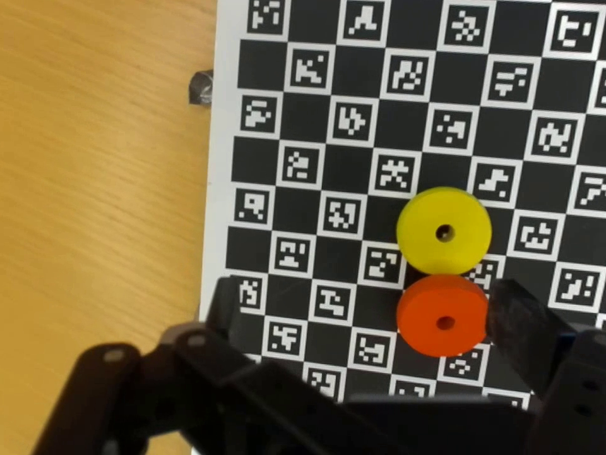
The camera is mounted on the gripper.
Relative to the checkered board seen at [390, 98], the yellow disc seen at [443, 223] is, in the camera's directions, 0.02 metres to the right, 0.05 metres down and 0.00 metres back.
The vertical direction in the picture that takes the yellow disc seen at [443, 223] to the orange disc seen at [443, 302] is down.
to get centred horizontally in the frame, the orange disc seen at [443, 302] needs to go left.
